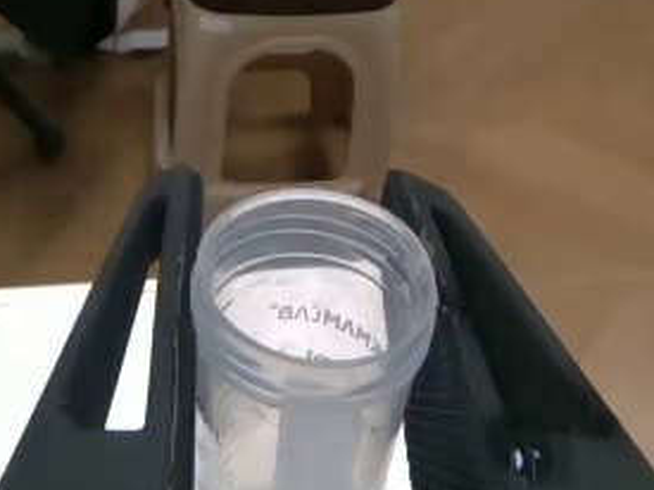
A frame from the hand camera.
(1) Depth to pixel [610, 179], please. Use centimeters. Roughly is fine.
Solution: 149 centimeters
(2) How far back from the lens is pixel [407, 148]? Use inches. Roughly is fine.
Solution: 58 inches
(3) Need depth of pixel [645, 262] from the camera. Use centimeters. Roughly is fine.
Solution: 136 centimeters
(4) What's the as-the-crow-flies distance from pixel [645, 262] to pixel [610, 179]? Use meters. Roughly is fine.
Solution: 0.20 meters
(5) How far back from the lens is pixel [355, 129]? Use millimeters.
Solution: 1118 millimeters
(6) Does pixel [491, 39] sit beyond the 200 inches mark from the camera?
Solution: no
